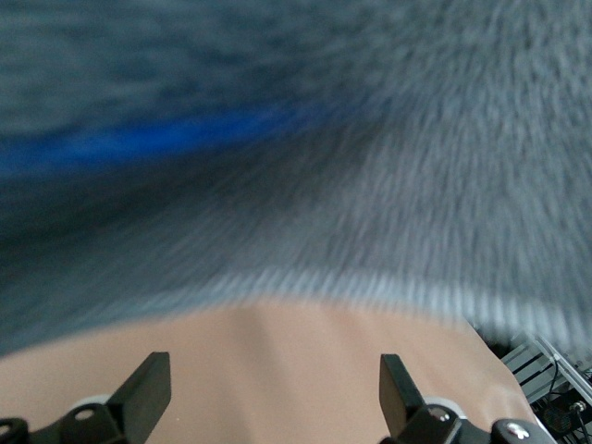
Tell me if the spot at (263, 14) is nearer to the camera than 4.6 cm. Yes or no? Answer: No.
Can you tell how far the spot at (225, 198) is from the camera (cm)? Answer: Approx. 12.1 cm.
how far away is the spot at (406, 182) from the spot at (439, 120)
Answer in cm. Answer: Approx. 2.3 cm.
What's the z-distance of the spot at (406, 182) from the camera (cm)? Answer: Approx. 12.5 cm.
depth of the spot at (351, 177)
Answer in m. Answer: Approx. 0.125 m.
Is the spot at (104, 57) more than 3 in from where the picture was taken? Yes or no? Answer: Yes.
